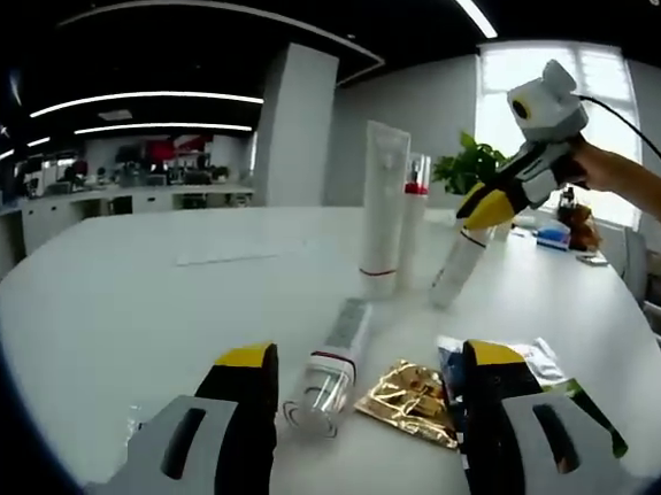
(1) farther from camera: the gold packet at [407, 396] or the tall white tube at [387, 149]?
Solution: The tall white tube.
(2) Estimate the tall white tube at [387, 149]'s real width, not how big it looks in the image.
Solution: 0.040 m.
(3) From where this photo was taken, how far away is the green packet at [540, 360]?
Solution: 0.145 m.
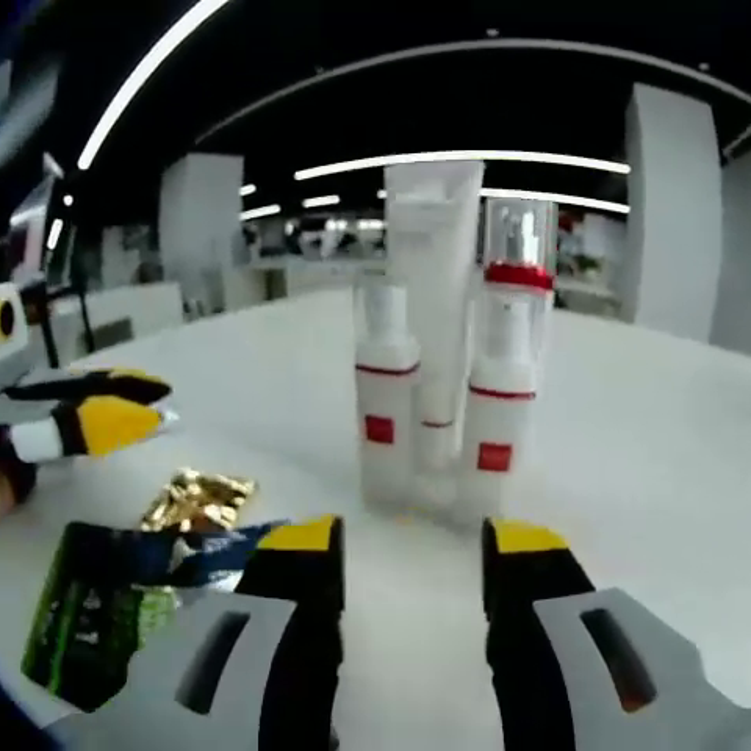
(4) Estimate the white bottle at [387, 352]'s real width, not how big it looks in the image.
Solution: 0.027 m.
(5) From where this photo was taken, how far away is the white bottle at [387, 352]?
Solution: 0.145 m.
